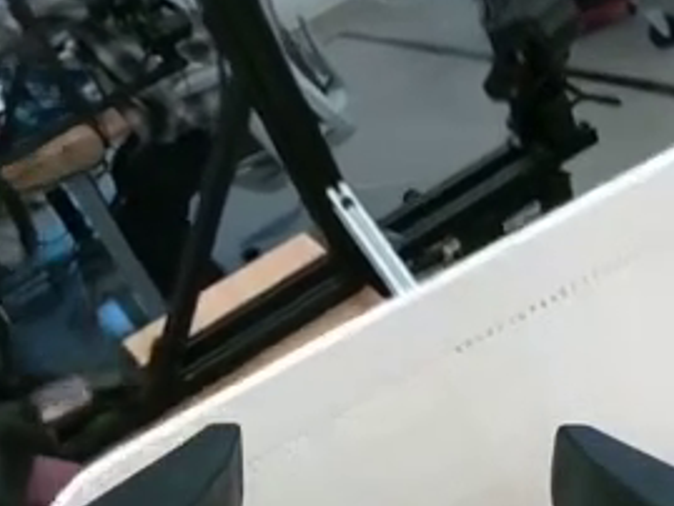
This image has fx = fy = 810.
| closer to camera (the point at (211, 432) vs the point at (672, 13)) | the point at (211, 432) |
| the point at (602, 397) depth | 28.9 cm |
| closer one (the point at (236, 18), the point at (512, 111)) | the point at (236, 18) |
